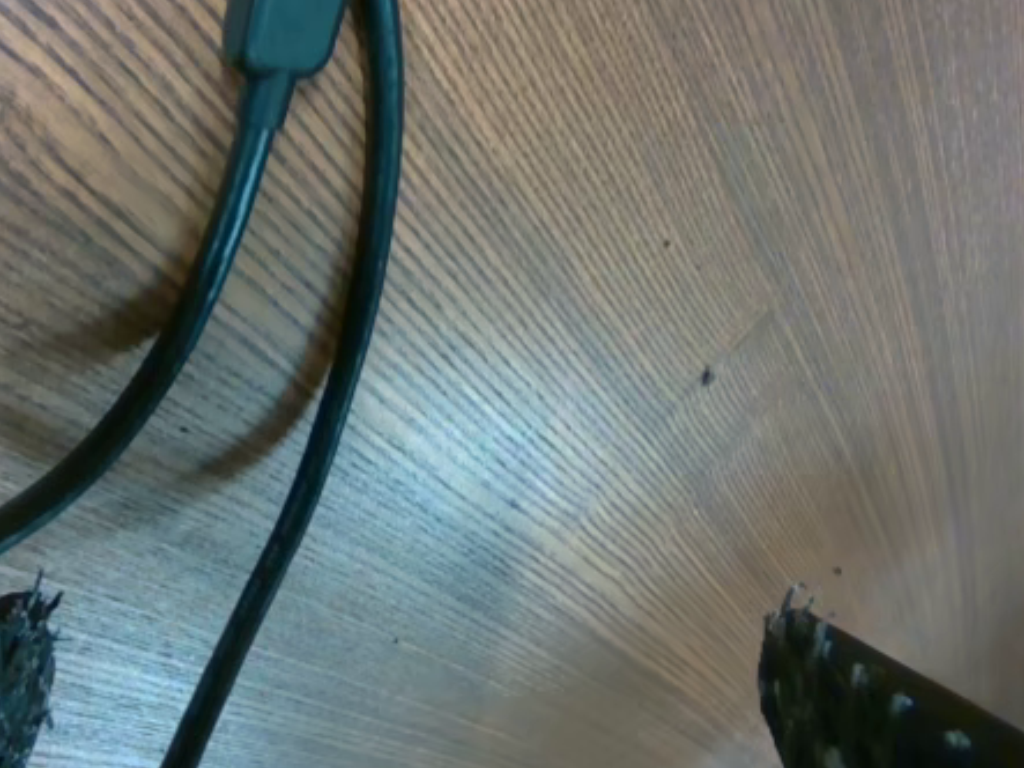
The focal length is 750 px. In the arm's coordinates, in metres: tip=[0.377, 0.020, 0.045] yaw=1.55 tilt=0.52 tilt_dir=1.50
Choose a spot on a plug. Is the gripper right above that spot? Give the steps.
Plug: at (287, 12)
Going straight down, the gripper lands at: (255, 424)
Gap right in the picture ≈ 0.009 m
Gap up in the picture ≈ 0.070 m
Picture right, in the arm's axes = (cos(yaw), sin(yaw)) = (cos(1.55), sin(1.55)) = (0.021, 1.000)
Picture up, in the arm's axes = (-sin(yaw), cos(yaw)) = (-1.000, 0.021)
Move = gap right · picture right + gap up · picture up = 0.009 · (0.021, 1.000) + 0.070 · (-1.000, 0.021) = (-0.070, 0.010) m
New position = tip + move = (0.377, 0.020) + (-0.070, 0.010) = (0.307, 0.030) m
Distance to move = √((-0.070)² + 0.010²) = 0.071 m
Lined up (within 0.02 m)? 0.071 ≥ 0.02, so no
